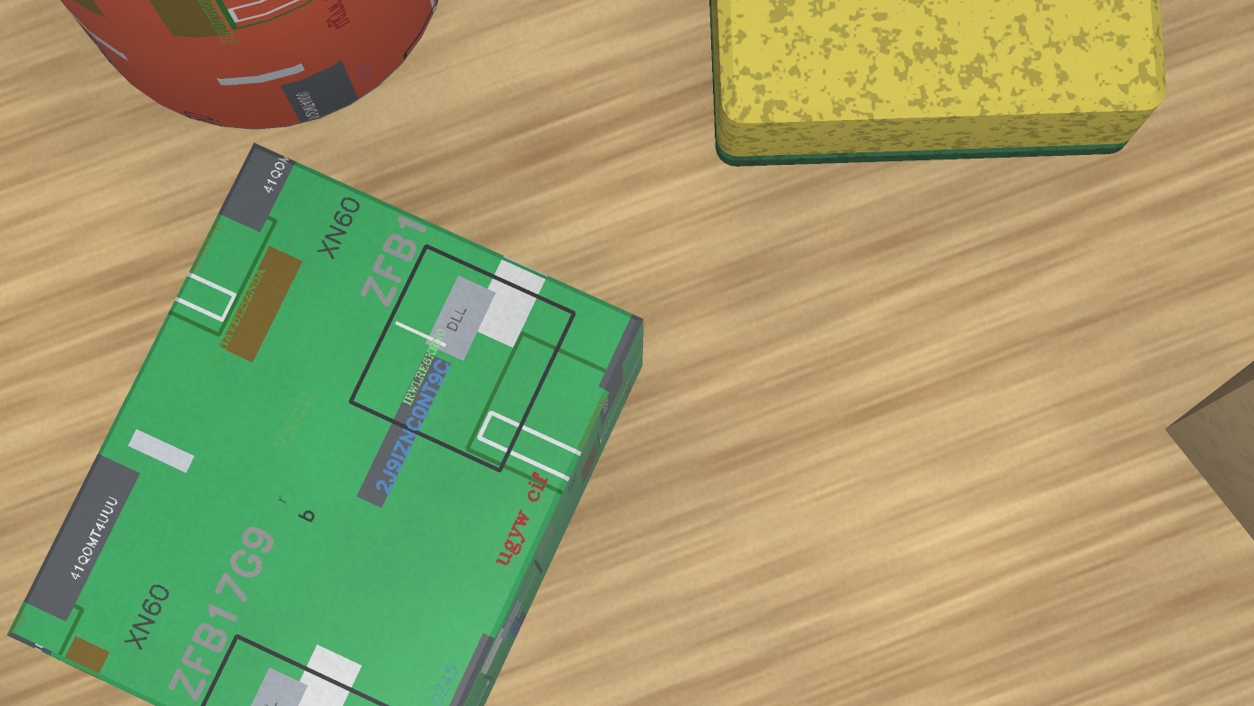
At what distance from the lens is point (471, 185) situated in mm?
390

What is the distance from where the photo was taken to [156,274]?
0.39m

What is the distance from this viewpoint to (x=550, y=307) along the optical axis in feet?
1.11

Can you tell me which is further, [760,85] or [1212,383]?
[1212,383]

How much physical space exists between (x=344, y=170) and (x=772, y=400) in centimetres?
8.4

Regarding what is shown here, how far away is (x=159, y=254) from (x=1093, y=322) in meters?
0.16

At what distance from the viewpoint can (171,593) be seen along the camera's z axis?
0.33 meters

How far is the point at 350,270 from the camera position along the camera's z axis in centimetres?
34.0

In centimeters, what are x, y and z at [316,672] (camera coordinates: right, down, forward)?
(-4.6, 4.7, 33.0)

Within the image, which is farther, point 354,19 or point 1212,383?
point 1212,383

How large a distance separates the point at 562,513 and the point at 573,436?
2.2 centimetres

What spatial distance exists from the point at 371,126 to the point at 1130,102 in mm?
129

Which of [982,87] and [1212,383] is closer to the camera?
[982,87]

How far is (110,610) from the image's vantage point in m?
0.33

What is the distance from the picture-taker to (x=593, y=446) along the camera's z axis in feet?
1.17

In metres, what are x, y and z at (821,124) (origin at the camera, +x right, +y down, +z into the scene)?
(0.032, -0.037, 0.363)

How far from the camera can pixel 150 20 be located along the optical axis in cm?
32.8

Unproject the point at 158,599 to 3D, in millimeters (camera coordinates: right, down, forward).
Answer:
(-69, 37, 332)

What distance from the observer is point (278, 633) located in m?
0.33

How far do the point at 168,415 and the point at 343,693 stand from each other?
0.162 feet
